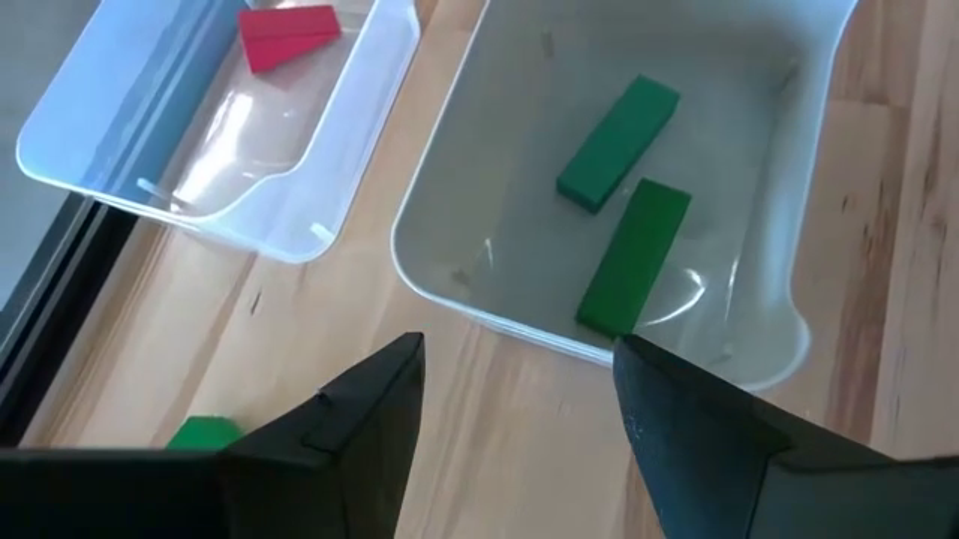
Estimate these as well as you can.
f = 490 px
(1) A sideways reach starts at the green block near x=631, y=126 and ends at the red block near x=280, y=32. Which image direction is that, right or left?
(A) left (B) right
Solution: A
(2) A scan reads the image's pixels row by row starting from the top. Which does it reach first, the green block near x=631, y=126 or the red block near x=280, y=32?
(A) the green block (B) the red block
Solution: B
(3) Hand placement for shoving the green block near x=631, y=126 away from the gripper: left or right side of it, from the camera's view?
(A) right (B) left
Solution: B
